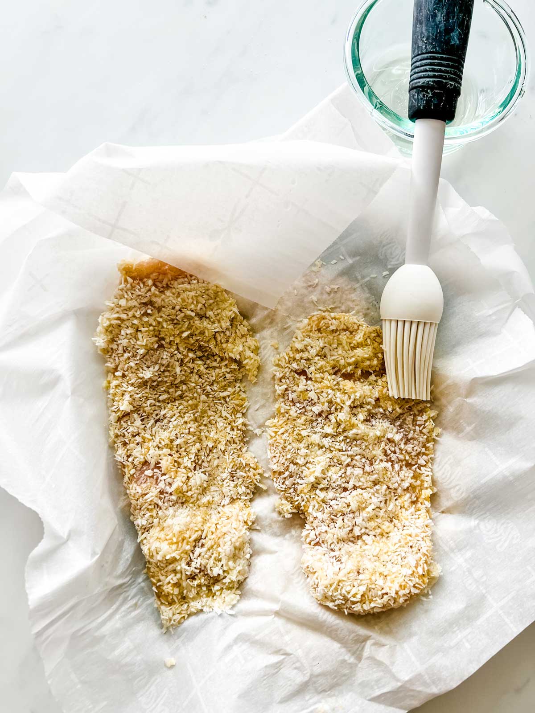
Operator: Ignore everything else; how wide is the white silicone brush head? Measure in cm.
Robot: about 3.0 centimetres
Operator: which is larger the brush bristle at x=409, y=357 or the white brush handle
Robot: the white brush handle
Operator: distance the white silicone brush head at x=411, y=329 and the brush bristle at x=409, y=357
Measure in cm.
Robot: about 1.6 centimetres
